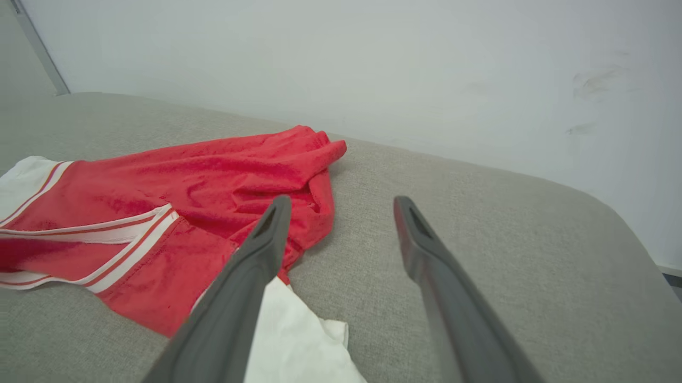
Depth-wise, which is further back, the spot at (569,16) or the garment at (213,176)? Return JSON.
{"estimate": "spot at (569,16)"}
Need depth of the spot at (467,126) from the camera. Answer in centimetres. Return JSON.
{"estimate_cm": 55.8}
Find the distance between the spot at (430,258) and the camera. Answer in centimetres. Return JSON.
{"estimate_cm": 7.8}
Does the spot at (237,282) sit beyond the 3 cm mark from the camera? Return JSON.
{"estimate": true}
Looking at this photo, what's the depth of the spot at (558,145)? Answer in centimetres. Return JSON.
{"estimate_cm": 52.5}
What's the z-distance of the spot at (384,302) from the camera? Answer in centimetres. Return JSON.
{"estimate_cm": 22.2}
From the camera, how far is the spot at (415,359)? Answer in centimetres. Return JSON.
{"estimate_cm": 19.3}
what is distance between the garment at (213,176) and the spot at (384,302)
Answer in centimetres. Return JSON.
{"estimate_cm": 23.5}
